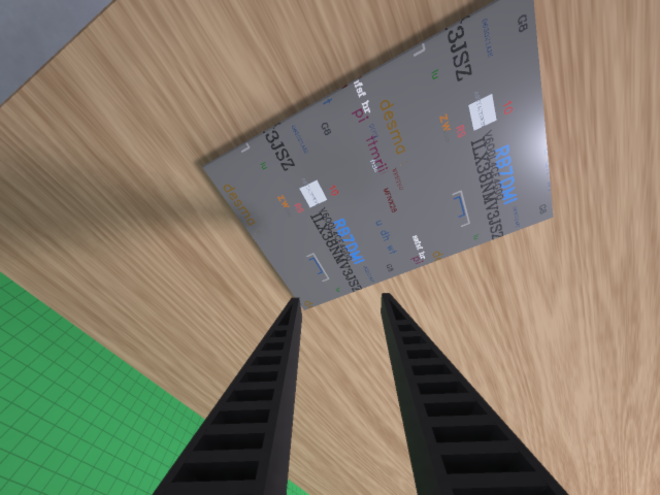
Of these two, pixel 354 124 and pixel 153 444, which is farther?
pixel 153 444

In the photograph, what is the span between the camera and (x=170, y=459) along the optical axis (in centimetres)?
46.5

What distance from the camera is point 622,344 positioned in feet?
0.870

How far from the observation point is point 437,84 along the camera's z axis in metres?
0.150

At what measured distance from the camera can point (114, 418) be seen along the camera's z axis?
1.375ft

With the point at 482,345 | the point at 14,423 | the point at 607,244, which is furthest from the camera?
the point at 14,423

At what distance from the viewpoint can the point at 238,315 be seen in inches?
9.81

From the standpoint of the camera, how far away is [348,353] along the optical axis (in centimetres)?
27.4

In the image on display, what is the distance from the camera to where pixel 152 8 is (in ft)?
0.466

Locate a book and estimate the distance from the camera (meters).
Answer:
(401,161), 0.171 meters

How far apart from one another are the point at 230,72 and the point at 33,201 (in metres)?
0.177

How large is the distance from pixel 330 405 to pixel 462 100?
0.328 metres

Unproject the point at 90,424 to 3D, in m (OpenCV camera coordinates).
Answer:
(-0.348, 0.257, 0.390)

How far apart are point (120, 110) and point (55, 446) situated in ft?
1.481

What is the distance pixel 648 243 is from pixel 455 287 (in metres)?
0.146

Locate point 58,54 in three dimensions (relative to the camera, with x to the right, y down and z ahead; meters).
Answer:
(-0.154, -0.109, 0.152)

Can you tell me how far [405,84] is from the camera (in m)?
0.150

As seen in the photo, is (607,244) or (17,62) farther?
(17,62)
